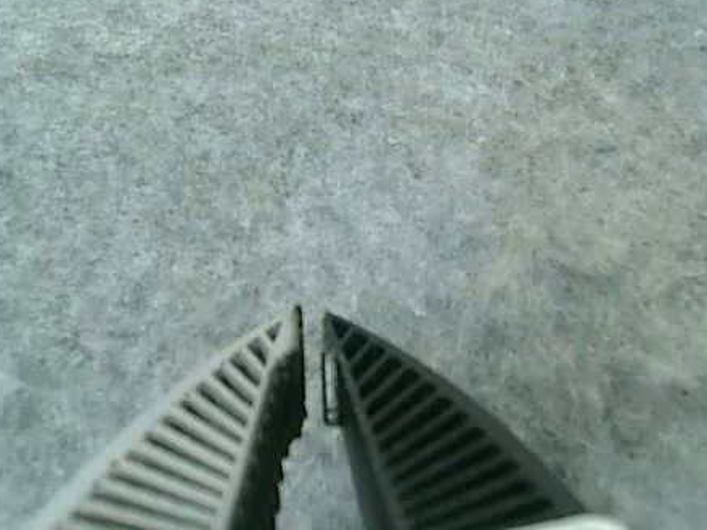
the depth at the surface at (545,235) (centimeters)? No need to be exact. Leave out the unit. 20
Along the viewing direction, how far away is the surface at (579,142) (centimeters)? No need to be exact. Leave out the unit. 22
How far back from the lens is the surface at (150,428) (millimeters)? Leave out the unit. 102
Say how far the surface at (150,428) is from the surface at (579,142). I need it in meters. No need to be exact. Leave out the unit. 0.16
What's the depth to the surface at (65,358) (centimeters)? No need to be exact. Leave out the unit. 18
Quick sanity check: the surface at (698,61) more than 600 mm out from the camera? no
